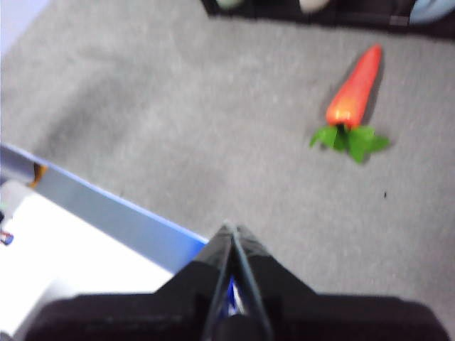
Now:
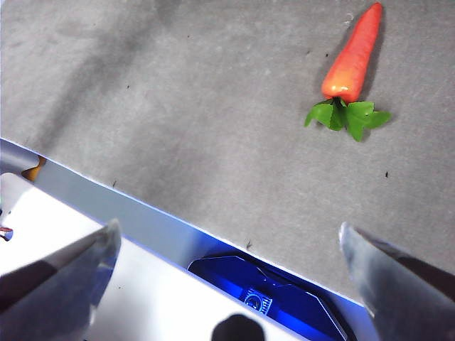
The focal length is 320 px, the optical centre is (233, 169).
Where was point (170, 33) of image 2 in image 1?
[186, 61]
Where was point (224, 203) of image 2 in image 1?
[229, 216]
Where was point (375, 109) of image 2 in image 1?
[375, 135]
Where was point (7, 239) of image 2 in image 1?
[6, 244]
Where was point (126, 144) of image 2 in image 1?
[136, 157]
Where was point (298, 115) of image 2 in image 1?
[303, 138]
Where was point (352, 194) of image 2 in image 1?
[353, 211]
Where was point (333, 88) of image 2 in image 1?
[336, 115]
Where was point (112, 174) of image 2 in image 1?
[120, 184]
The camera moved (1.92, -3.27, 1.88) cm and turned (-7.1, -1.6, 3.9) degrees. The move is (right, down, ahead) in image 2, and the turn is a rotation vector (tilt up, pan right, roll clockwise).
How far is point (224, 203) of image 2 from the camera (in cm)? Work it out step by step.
In image 1: (229, 216)
Lens distortion: small
Without the rotation = (229, 216) rotated by (7.1, 1.6, -3.9) degrees = (240, 176)
Shift in y = 176 − 203 = -27 px
Pixels from centre = 176 − 169 = 7 px
Depth = (focal length × move down − pixels from centre × move ahead) / shift = (320 × (-3.27) − 7 × 1.88) / (-27) = (-1046.4 − 13.16) / (-27) = -1059.56 / (-27) = 39.2 cm
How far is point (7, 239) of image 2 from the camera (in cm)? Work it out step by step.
In image 1: (6, 244)
Lens distortion: small
Without the rotation = (6, 244) rotated by (7.1, 1.6, -3.9) degrees = (28, 216)
Shift in y = 216 − 239 = -23 px
Pixels from centre = 216 − 169 = 47 px
Depth = (focal length × move down − pixels from centre × move ahead) / shift = (320 × (-3.27) − 47 × 1.88) / (-23) = (-1046.4 − 88.36) / (-23) = -1134.76 / (-23) = 49.3 cm
